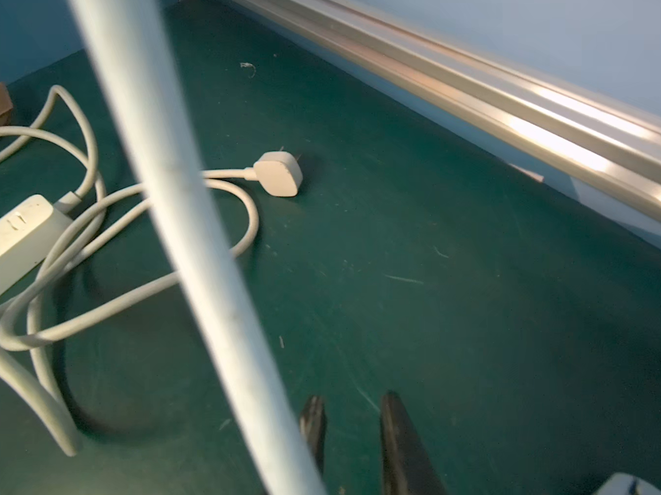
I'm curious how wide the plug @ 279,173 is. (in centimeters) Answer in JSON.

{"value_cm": 4.0}

